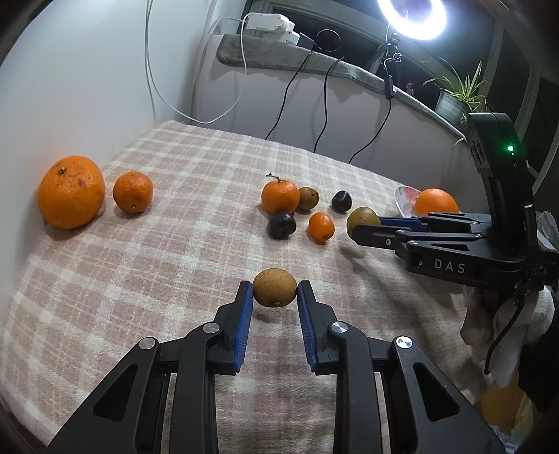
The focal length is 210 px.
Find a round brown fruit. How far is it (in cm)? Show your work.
Position in the image: (274, 287)
Edges: (274, 268), (274, 307)
Span in pixels = 307 - 268 = 39 px
Actual span: about 2.3 cm
Distance from the camera = focal length * actual span / span in pixels = 210 * 2.3 / 39 = 12.4 cm
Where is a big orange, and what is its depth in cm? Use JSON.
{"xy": [437, 200], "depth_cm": 23.6}
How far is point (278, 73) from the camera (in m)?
0.40
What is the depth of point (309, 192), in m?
0.21
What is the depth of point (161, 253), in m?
0.14
